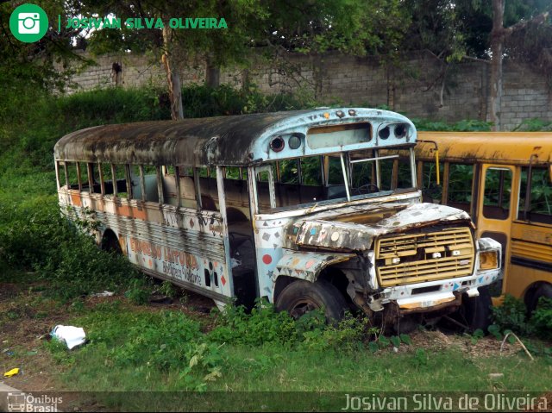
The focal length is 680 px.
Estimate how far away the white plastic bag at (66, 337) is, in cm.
745.3
